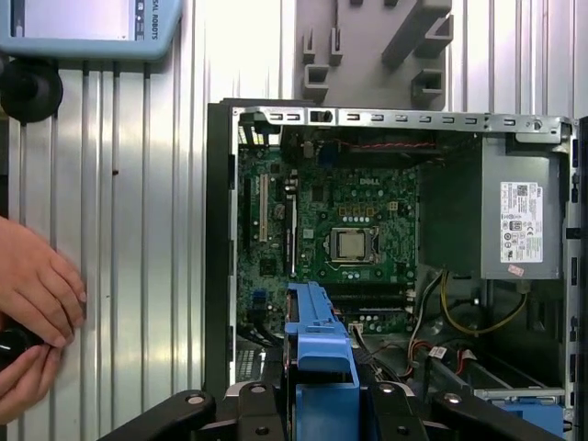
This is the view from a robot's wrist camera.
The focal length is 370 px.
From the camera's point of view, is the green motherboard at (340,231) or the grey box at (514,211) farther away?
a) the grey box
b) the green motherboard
b) the green motherboard
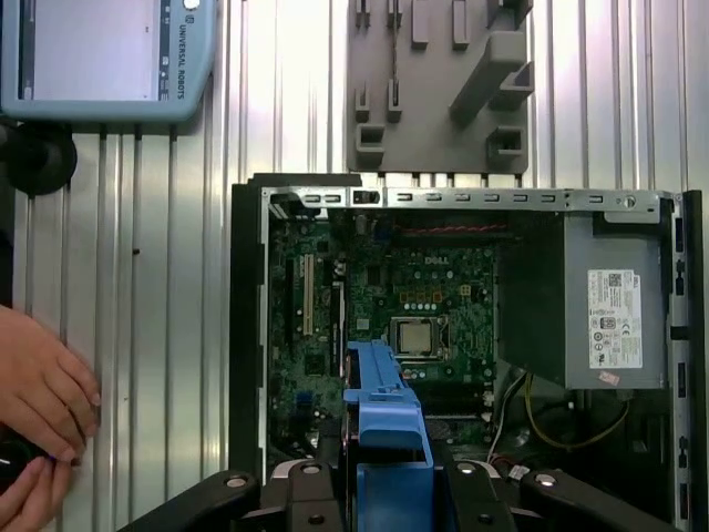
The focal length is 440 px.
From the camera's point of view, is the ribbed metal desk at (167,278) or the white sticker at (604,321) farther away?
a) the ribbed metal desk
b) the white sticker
a) the ribbed metal desk
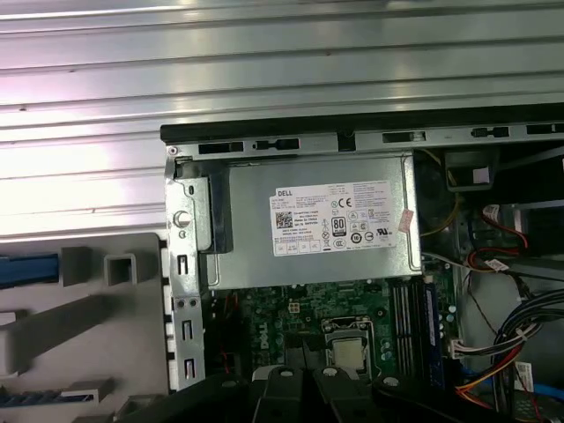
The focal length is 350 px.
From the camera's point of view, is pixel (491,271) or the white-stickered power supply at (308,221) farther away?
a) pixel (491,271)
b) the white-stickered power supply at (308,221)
a) pixel (491,271)
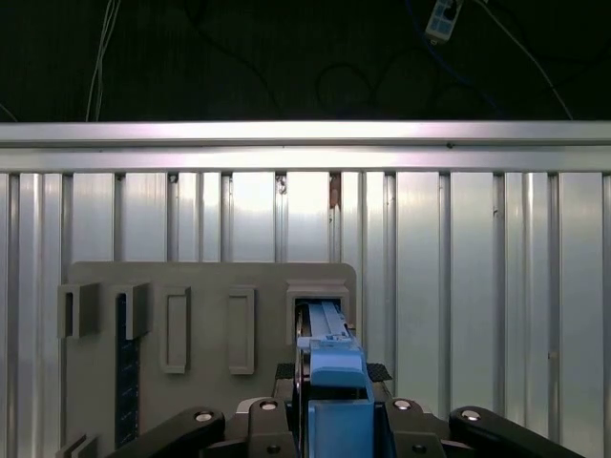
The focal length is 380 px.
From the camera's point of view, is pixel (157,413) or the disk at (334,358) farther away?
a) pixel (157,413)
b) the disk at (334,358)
a) pixel (157,413)
